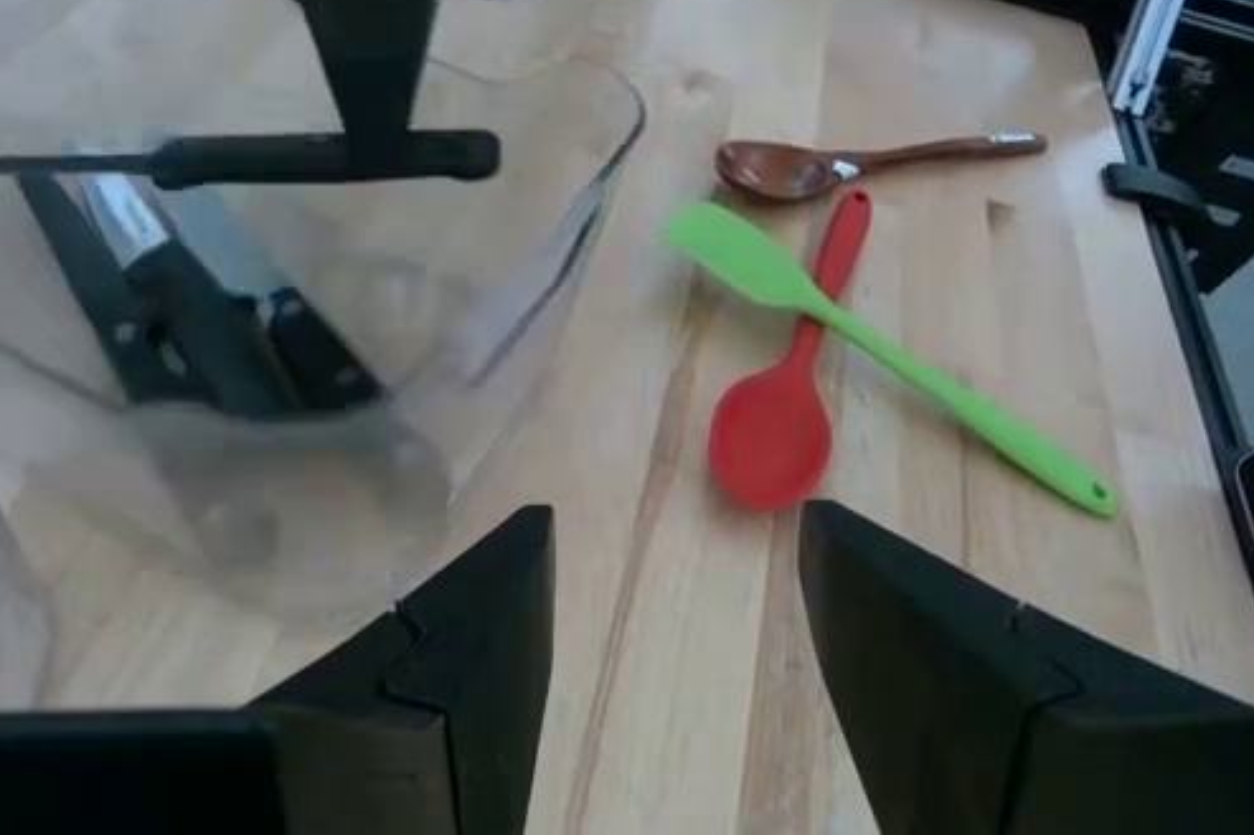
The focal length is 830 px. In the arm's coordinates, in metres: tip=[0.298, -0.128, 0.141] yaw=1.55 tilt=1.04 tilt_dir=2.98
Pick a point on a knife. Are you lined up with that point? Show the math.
Knife: at (440, 153)
Where the gripper would land if lowered vertically: (518, 781)
Offset right in the picture ~ -0.043 m
Offset up in the picture ~ 0.143 m
Picture right, in the arm's axes = (cos(yaw), sin(yaw)) = (cos(1.55), sin(1.55)) = (0.021, 1.000)
Picture up, in the arm's axes = (-sin(yaw), cos(yaw)) = (-1.000, 0.021)
Move = offset right * picture right + offset up * picture up = -0.043 * (0.021, 1.000) + 0.143 * (-1.000, 0.021) = (-0.144, -0.040) m
Target = tip + move = (0.298, -0.128) + (-0.144, -0.040) = (0.154, -0.168) m
Length of the move = sqrt((-0.144)**2 + (-0.040)**2) = 0.149 m
Lined up (within 0.02 m)? 0.149 >= 0.02, so no
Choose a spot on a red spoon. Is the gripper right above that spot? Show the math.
Red spoon: at (772, 427)
Where the gripper would land if lowered vertically: (518, 781)
Offset right in the picture ~ 0.080 m
Offset up in the picture ~ 0.113 m
Picture right, in the arm's axes = (cos(yaw), sin(yaw)) = (cos(1.55), sin(1.55)) = (0.021, 1.000)
Picture up, in the arm's axes = (-sin(yaw), cos(yaw)) = (-1.000, 0.021)
Move = offset right * picture right + offset up * picture up = 0.080 * (0.021, 1.000) + 0.113 * (-1.000, 0.021) = (-0.111, 0.082) m
Target = tip + move = (0.298, -0.128) + (-0.111, 0.082) = (0.187, -0.046) m
Length of the move = sqrt((-0.111)**2 + 0.082**2) = 0.138 m
Lined up (within 0.02 m)? 0.138 >= 0.02, so no
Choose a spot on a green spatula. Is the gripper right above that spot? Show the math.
Green spatula: at (717, 237)
Where the gripper would land if lowered vertically: (518, 781)
Offset right in the picture ~ 0.065 m
Offset up in the picture ~ 0.197 m
Picture right, in the arm's axes = (cos(yaw), sin(yaw)) = (cos(1.55), sin(1.55)) = (0.021, 1.000)
Picture up, in the arm's axes = (-sin(yaw), cos(yaw)) = (-1.000, 0.021)
Move = offset right * picture right + offset up * picture up = 0.065 * (0.021, 1.000) + 0.197 * (-1.000, 0.021) = (-0.196, 0.069) m
Target = tip + move = (0.298, -0.128) + (-0.196, 0.069) = (0.102, -0.059) m
Length of the move = sqrt((-0.196)**2 + 0.069**2) = 0.208 m
Lined up (within 0.02 m)? 0.208 >= 0.02, so no
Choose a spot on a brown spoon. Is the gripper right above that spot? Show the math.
Brown spoon: at (783, 173)
Where the gripper would land if lowered vertically: (518, 781)
Offset right in the picture ~ 0.106 m
Offset up in the picture ~ 0.260 m
Picture right, in the arm's axes = (cos(yaw), sin(yaw)) = (cos(1.55), sin(1.55)) = (0.021, 1.000)
Picture up, in the arm's axes = (-sin(yaw), cos(yaw)) = (-1.000, 0.021)
Move = offset right * picture right + offset up * picture up = 0.106 * (0.021, 1.000) + 0.260 * (-1.000, 0.021) = (-0.258, 0.111) m
Target = tip + move = (0.298, -0.128) + (-0.258, 0.111) = (0.040, -0.017) m
Length of the move = sqrt((-0.258)**2 + 0.111**2) = 0.281 m
Lined up (within 0.02 m)? 0.281 >= 0.02, so no
